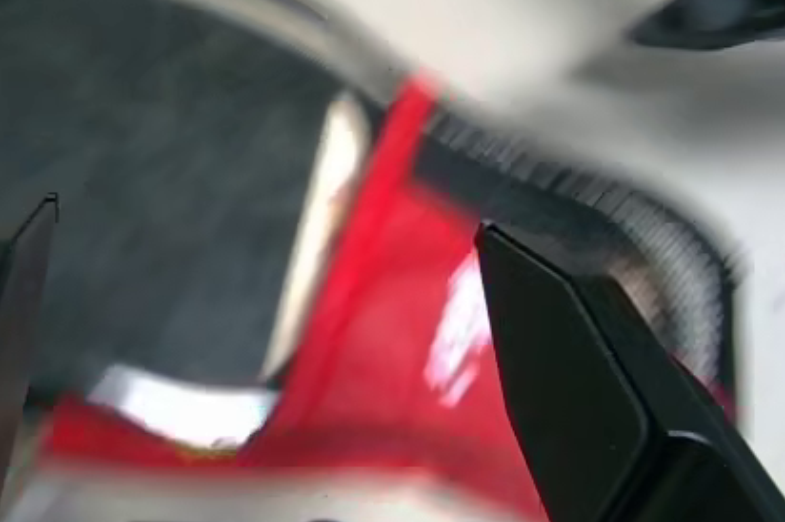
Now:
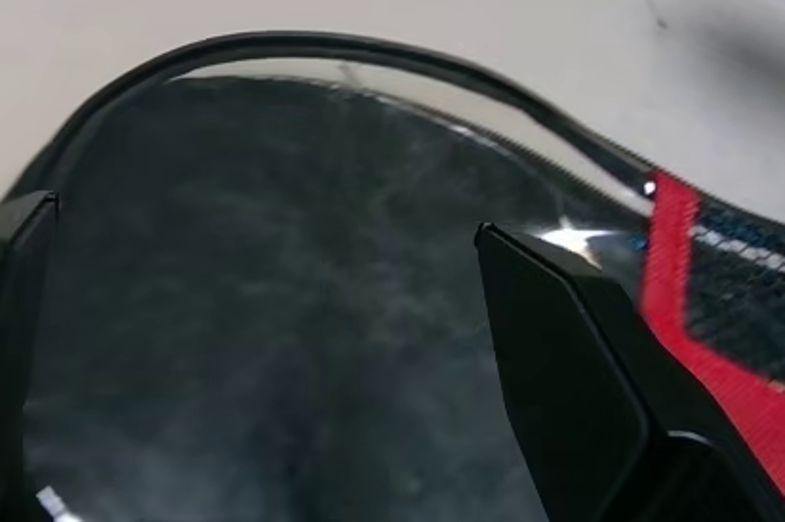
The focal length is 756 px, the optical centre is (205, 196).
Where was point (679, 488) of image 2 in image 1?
on the gripper
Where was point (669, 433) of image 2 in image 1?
on the gripper
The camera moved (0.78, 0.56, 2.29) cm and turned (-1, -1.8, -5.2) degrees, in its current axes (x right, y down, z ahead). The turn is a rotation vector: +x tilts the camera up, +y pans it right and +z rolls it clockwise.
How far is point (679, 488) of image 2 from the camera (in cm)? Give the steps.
Match in image 1: it moves with the camera, so can't triangulate
Depth ≈ 7.9 cm
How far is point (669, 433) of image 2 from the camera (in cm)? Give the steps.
Match in image 1: it moves with the camera, so can't triangulate
Depth ≈ 7.7 cm
